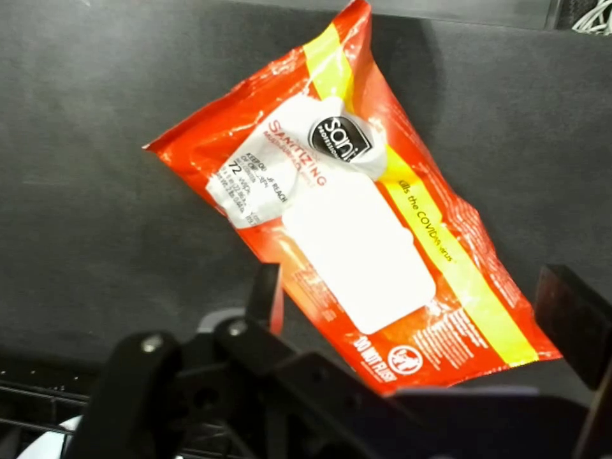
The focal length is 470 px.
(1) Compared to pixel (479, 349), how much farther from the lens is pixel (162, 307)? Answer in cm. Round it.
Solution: Pixel (162, 307) is 7 centimetres farther back.
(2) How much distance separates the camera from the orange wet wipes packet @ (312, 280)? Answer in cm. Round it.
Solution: The camera is 32 centimetres from the orange wet wipes packet @ (312, 280).
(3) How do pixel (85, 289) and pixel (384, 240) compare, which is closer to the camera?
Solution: Pixel (384, 240), it seems.
